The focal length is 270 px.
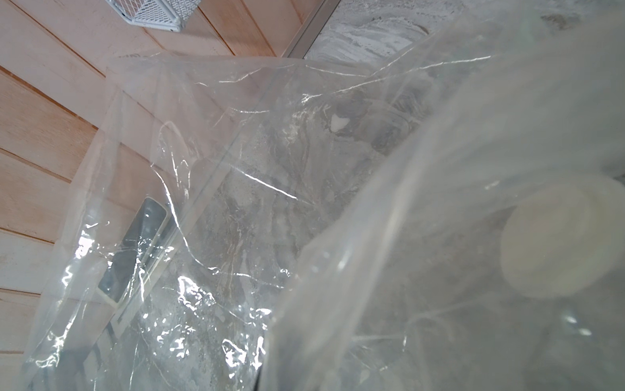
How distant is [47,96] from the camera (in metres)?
0.25

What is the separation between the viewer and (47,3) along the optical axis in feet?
0.73

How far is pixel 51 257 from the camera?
30.1cm

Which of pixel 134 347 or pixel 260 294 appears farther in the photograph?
pixel 134 347

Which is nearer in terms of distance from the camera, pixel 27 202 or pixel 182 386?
pixel 182 386

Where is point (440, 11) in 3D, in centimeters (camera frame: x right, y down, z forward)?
(11.5, -15.7, 25.8)

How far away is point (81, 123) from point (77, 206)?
3.73 inches

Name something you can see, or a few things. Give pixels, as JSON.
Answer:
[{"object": "round white valve cap", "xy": [566, 242]}]

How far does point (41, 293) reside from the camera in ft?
1.01

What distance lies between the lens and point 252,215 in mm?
252

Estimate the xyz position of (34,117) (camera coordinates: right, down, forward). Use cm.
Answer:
(-28.5, -7.5, 24.6)

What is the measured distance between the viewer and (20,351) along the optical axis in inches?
12.42

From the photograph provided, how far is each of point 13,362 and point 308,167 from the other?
462 mm

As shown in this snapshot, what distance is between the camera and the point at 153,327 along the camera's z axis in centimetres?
24.8

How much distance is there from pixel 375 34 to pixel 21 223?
0.43 metres

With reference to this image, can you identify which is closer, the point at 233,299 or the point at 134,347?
the point at 233,299

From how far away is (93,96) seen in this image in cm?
27.4

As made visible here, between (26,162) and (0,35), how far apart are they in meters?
0.11
